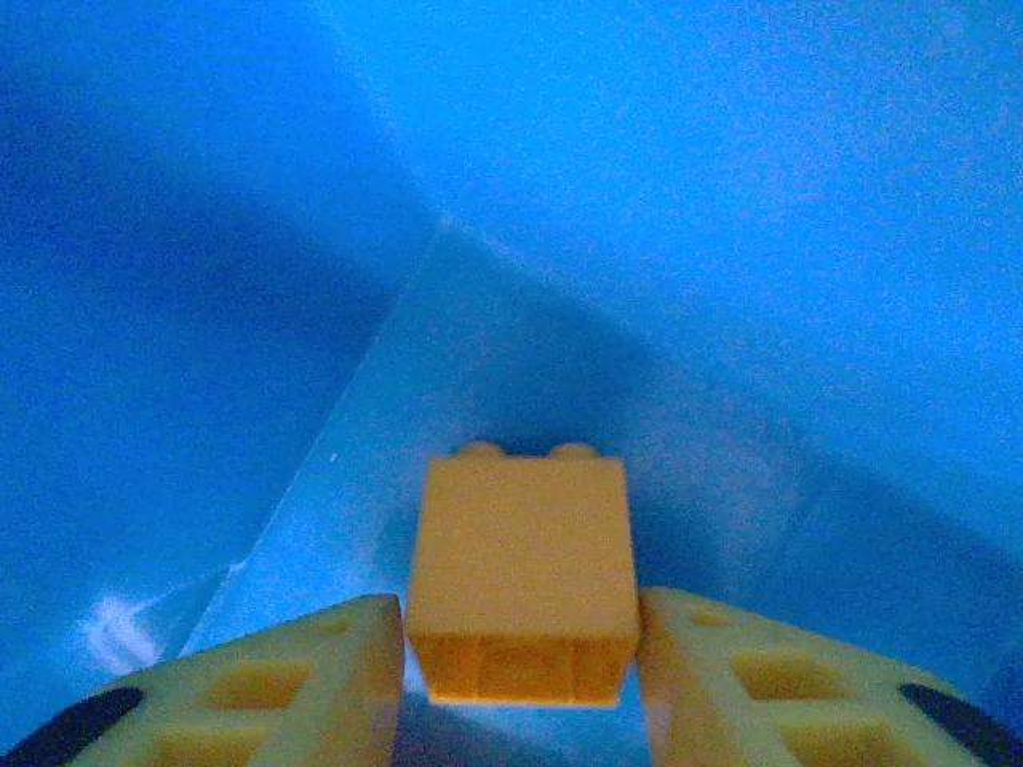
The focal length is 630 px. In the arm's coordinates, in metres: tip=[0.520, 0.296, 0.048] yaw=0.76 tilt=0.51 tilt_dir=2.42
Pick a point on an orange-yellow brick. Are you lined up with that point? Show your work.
Orange-yellow brick: pixel (523, 568)
Going straight down, the gripper lands at: (520, 620)
Gap right in the image ≈ 0.001 m
Gap up in the image ≈ 0.010 m
Image right, in the arm's axes = (cos(yaw), sin(yaw)) = (cos(0.76), sin(0.76)) = (0.725, 0.689)
Image up, in the arm's axes = (-sin(yaw), cos(yaw)) = (-0.689, 0.725)
Move = gap right × image right + gap up × image up = 0.001 × (0.725, 0.689) + 0.010 × (-0.689, 0.725) = (-0.006, 0.008) m
Goal = tip + move = (0.520, 0.296) + (-0.006, 0.008) = (0.514, 0.304) m
Length of the move = √((-0.006)² + 0.008²) = 0.010 m
Lined up (within 0.02 m)? 0.010 < 0.02, so yes
